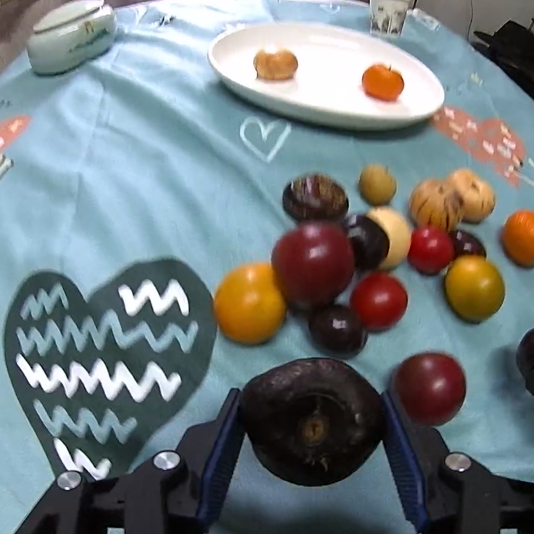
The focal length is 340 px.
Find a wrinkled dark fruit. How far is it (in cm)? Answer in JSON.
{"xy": [312, 418], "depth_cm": 10.4}
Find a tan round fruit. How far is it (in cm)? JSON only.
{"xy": [396, 227], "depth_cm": 20.0}
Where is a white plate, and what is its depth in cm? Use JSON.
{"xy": [325, 94], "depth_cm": 29.7}
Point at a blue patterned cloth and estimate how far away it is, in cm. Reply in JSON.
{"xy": [46, 308], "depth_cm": 16.0}
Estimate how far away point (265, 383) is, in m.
0.108
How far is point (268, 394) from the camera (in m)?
0.105
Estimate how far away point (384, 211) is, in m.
0.204
